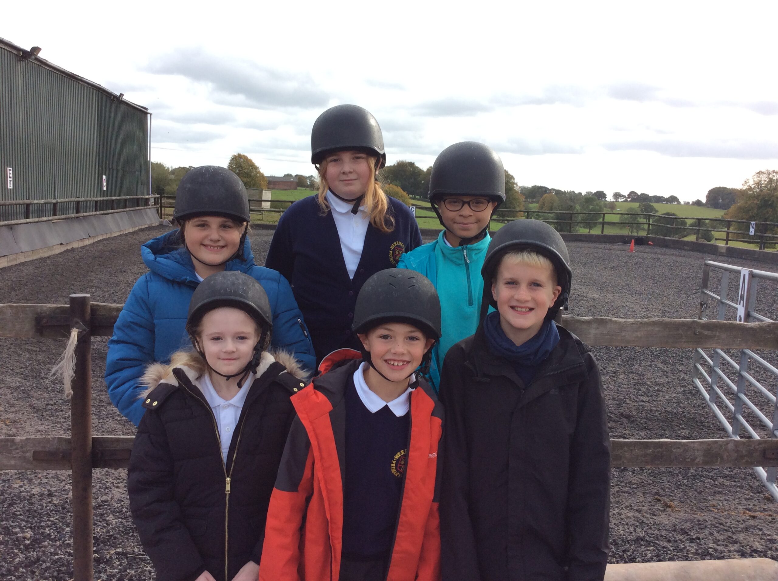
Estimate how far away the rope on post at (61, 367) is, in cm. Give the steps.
Endpoints: (74, 327), (67, 397)
Physical size ≈ 27.9 cm
Size in the image = √((74 − 67)² + (397 − 327)²) = 70 px
Focal length ≈ 570 px
Distance = focal length × physical size ÷ size in the image = 570 × 27.9 ÷ 70 = 227.2 cm
